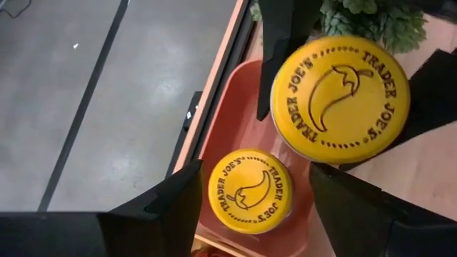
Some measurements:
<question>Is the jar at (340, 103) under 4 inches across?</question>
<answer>Yes.</answer>
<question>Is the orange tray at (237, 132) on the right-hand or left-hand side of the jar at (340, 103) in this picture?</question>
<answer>Left.</answer>
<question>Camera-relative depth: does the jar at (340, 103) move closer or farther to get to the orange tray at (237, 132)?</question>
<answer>Farther.</answer>
